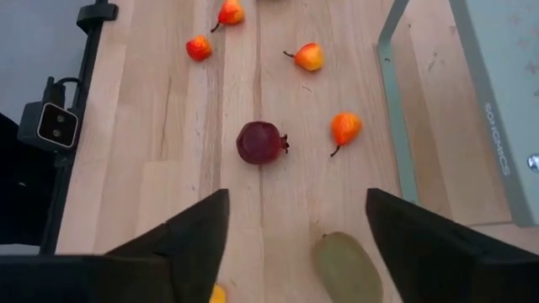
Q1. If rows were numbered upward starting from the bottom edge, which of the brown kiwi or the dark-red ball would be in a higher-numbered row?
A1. the dark-red ball

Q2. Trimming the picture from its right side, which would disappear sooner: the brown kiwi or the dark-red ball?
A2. the brown kiwi

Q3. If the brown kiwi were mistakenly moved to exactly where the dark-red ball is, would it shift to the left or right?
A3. left

